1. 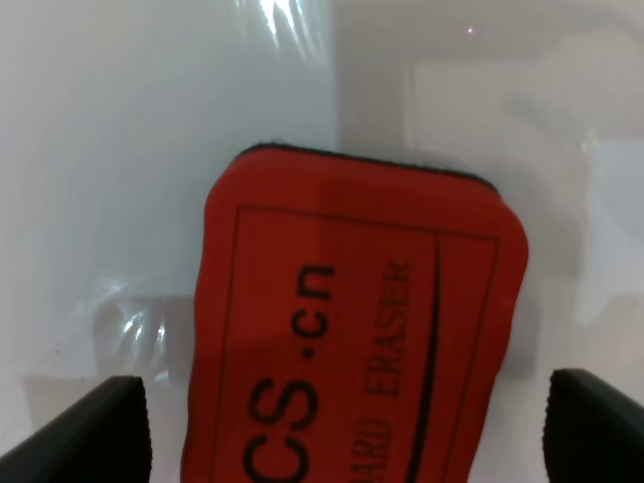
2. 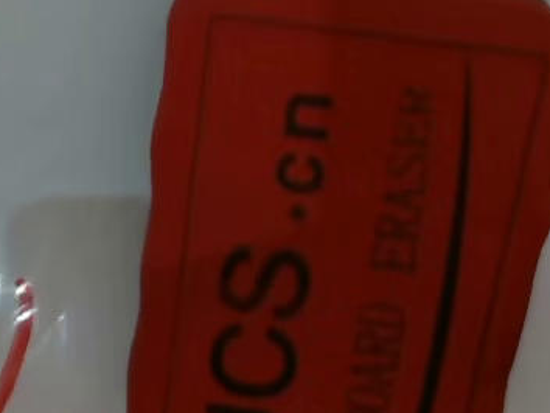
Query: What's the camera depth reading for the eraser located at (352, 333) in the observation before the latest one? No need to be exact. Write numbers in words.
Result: eleven centimetres
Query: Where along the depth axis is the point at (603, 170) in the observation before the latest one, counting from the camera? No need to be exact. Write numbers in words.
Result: twelve centimetres
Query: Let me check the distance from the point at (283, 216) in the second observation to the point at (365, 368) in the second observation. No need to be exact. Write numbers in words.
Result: three centimetres
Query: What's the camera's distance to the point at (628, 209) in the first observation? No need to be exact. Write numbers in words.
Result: twelve centimetres
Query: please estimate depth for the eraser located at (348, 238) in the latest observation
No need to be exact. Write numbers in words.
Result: thirteen centimetres
